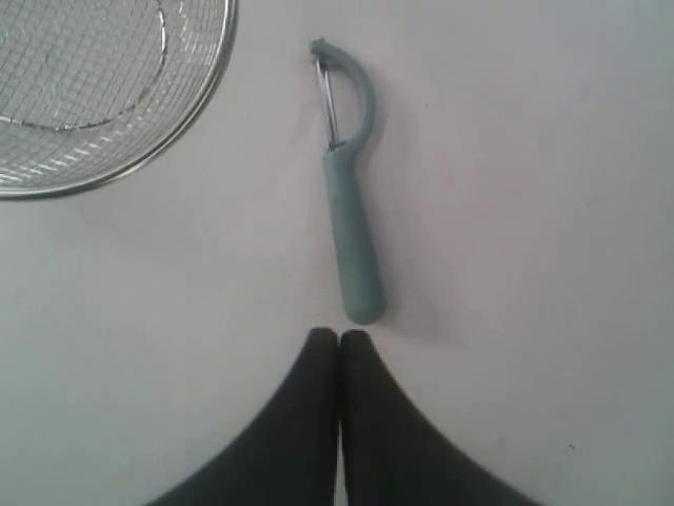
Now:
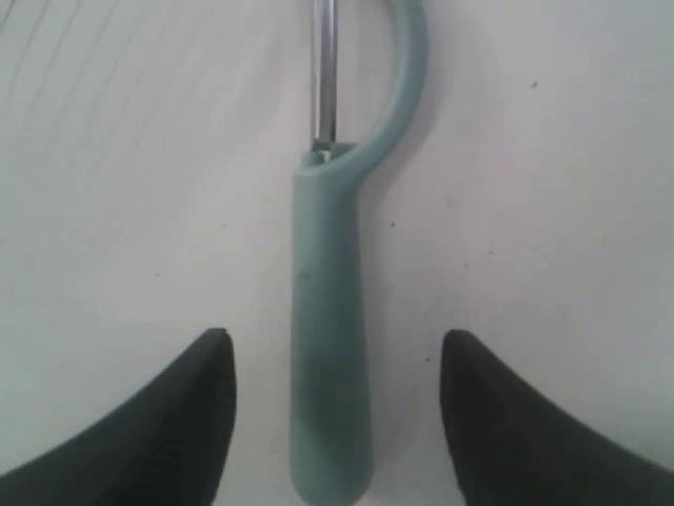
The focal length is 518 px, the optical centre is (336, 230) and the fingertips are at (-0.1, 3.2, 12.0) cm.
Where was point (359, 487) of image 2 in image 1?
[380, 310]
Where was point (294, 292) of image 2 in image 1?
[331, 213]
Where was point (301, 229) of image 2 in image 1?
[330, 182]
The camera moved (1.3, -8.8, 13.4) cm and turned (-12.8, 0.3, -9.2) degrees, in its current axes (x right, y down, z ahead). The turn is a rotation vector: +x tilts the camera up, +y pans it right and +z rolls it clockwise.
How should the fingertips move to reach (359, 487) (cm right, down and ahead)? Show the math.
Match in image 1: (380, 310)
Lens distortion: small
Corrected for the turn = (380, 310) rotated by (12.8, -0.3, 9.2) degrees = (373, 200)
Disparity in y = 200 - 487 = -287 px
Pixels from centre = 200 - 230 = -30 px
Depth = (focal length * move down - pixels from centre * move ahead) / disparity = (518 * (-8.8) - (-30) * 13.4) / (-287) = (-4558.4 - (-402)) / (-287) = -4156.4 / (-287) = 14.5 cm
Right of the camera = (x - centre x) * depth / focal length = (359 - 336) * 14.5 / 518 = 0.6 cm
Down from the camera = (y - centre y) * depth / focal length = (487 - 230) * 14.5 / 518 = 7.2 cm
Offset = (right, down, depth) - fingertips = (0.6, 7.2, 14.5) - (-0.1, 3.2, 12.0) = (0.7, 4.0, 2.5) cm
Between the fingers? no
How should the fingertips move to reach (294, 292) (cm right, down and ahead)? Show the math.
Match in image 1: (331, 213)
Lens distortion: small
Corrected for the turn = (331, 213) rotated by (12.8, -0.3, 9.2) degrees = (340, 94)
Disparity in y = 94 - 292 = -198 px
Pixels from centre = 94 - 230 = -136 px
Depth = (focal length * move down - pixels from centre * move ahead) / disparity = (518 * (-8.8) - (-136) * 13.4) / (-198) = (-4558.4 - (-1822.4)) / (-198) = -2736 / (-198) = 13.8 cm
Right of the camera = (x - centre x) * depth / focal length = (294 - 336) * 13.8 / 518 = -1.1 cm
Down from the camera = (y - centre y) * depth / focal length = (292 - 230) * 13.8 / 518 = 1.7 cm
Offset = (right, down, depth) - fingertips = (-1.1, 1.7, 13.8) - (-0.1, 3.2, 12.0) = (-1.0, -1.5, 1.8) cm
Between the fingers? no
